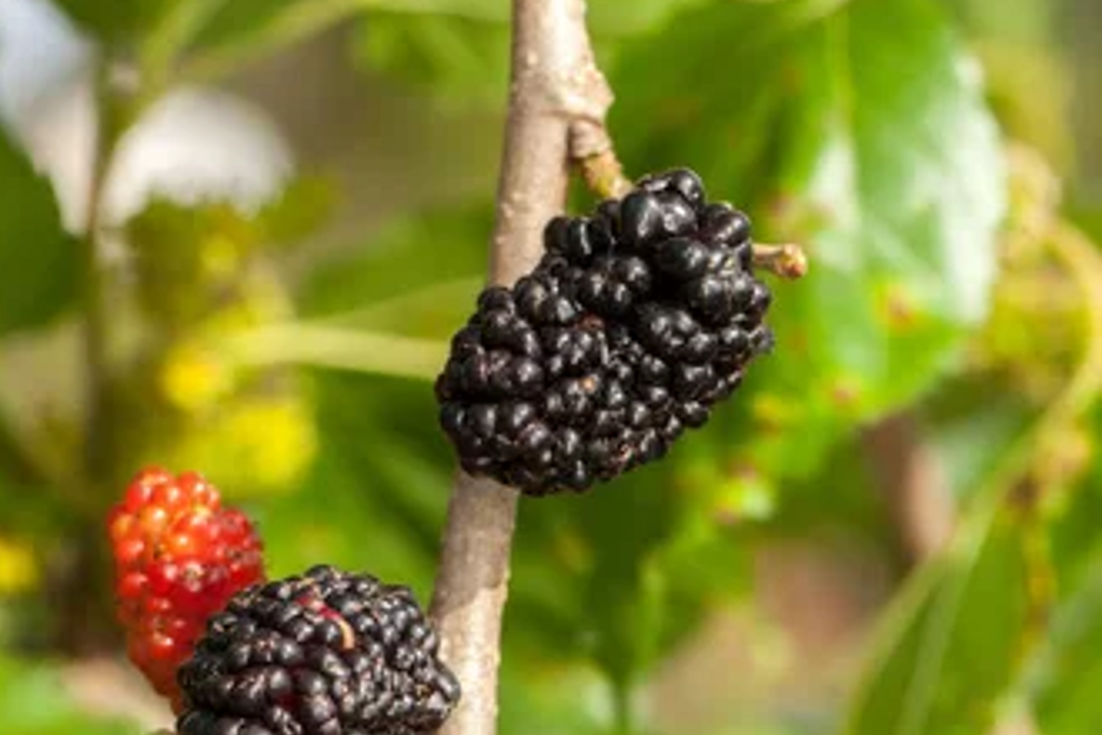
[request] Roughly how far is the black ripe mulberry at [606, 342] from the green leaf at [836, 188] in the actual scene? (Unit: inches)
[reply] 2.6 inches
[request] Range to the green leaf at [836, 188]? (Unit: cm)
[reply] 27.4 centimetres
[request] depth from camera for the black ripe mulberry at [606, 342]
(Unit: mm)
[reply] 216 millimetres
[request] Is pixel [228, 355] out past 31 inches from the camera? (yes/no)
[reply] No
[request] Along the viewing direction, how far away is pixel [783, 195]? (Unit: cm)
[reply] 27.3 centimetres
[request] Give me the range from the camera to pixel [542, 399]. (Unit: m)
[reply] 0.213 metres
